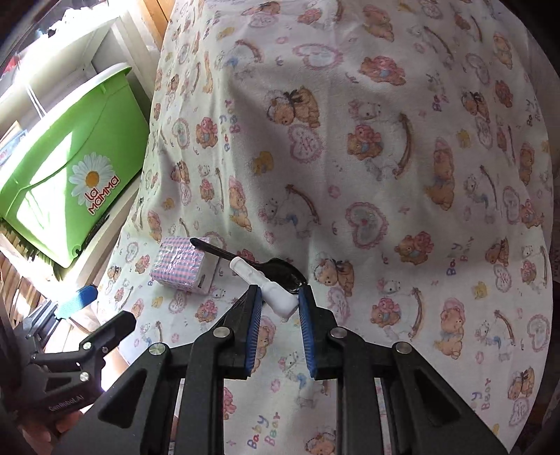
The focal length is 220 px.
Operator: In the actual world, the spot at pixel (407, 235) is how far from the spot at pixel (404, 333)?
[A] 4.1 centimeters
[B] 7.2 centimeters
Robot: [B]
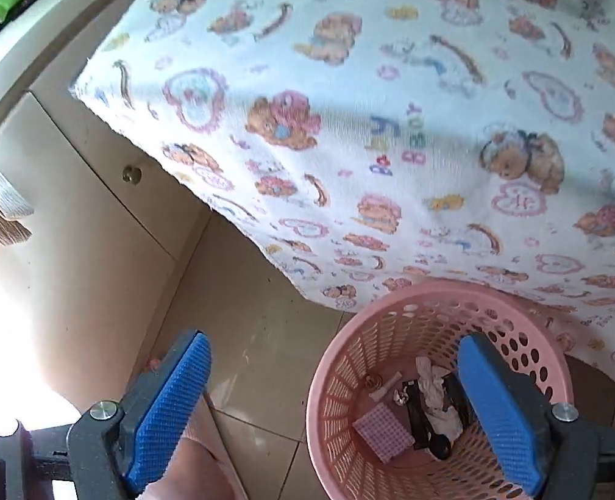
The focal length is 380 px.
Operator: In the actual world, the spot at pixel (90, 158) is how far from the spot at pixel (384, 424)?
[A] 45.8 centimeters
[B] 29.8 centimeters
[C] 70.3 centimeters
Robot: [A]
